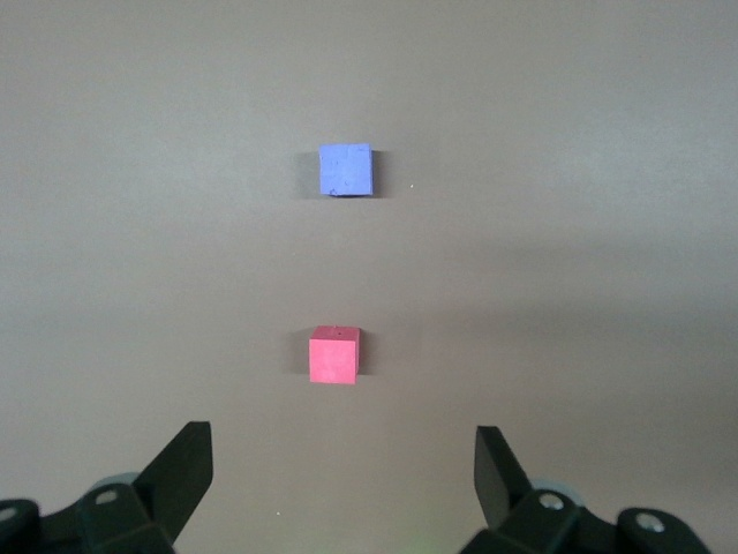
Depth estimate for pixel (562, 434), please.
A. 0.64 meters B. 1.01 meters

A.

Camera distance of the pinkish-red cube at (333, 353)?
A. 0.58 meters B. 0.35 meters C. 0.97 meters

A.

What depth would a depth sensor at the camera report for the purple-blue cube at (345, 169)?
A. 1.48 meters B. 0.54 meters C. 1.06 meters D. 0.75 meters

B.

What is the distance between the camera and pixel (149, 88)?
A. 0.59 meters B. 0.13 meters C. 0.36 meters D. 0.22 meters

A.

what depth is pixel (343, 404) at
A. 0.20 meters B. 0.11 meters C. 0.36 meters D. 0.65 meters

D.

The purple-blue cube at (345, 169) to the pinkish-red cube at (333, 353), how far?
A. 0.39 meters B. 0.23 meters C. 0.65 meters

B.

